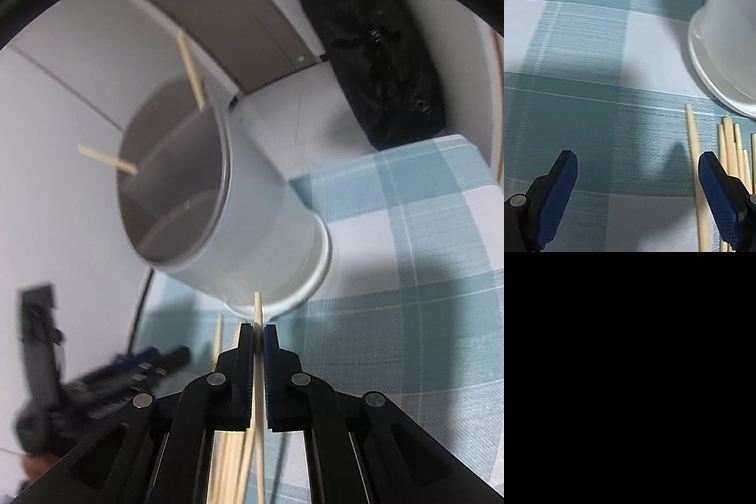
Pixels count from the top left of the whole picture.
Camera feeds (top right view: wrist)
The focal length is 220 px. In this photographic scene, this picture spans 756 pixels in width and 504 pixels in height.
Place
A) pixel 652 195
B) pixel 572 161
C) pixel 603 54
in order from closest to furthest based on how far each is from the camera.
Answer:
pixel 572 161 < pixel 652 195 < pixel 603 54

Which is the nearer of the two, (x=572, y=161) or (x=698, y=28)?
(x=572, y=161)

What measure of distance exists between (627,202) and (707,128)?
7.6 centimetres

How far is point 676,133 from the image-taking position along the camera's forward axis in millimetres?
151

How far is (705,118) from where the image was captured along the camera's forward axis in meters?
0.157

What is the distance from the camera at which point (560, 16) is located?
0.534ft

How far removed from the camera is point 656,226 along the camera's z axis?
0.431 ft

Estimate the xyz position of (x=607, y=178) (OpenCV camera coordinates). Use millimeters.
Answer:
(-14, 33, 136)

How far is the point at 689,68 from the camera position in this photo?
16.7 centimetres

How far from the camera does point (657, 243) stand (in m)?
0.128

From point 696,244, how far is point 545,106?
13.6cm

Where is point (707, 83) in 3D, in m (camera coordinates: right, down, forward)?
(0.055, -0.030, 0.153)

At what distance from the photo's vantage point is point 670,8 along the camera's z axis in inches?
7.19

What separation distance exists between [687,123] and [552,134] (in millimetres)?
91

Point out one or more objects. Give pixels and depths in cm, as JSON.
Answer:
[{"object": "teal checked tablecloth", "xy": [579, 78], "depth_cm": 15.1}]

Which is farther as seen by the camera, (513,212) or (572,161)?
(572,161)

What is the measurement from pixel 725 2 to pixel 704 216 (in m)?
0.135

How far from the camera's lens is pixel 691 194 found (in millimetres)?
140
